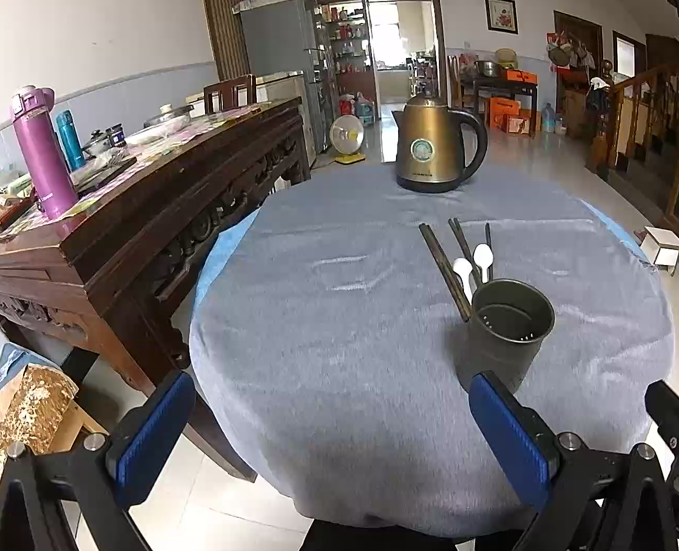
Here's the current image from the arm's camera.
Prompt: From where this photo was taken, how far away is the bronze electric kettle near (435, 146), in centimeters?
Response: It's about 64.1 cm away.

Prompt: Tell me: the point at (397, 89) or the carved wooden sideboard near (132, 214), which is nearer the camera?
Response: That's the carved wooden sideboard near (132, 214).

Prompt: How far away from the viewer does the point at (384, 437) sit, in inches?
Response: Looks like 10.3 in.

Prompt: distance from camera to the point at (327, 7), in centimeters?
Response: The camera is 343.5 cm from the point at (327, 7).

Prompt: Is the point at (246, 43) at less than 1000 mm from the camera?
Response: No

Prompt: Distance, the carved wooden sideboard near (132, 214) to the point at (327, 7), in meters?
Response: They're about 4.907 m apart.

